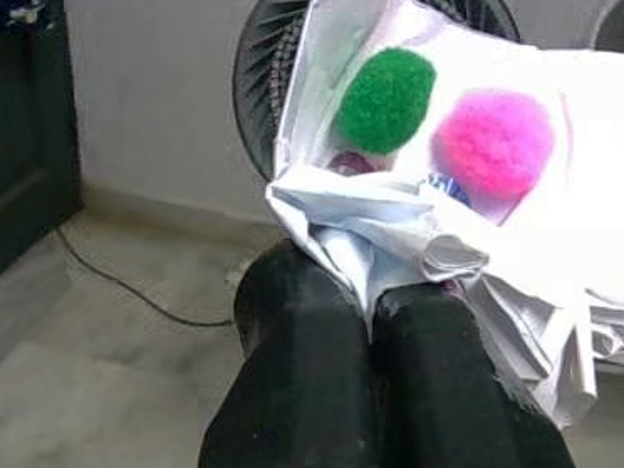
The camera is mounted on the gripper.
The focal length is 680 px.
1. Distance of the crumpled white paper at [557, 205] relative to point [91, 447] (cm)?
105.0
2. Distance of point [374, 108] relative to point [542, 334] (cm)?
4.3
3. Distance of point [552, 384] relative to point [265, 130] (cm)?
56.9
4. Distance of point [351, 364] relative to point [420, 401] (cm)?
0.7
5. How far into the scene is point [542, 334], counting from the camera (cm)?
9.9
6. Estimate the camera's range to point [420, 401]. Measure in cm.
6.6
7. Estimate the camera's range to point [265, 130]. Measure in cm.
65.1
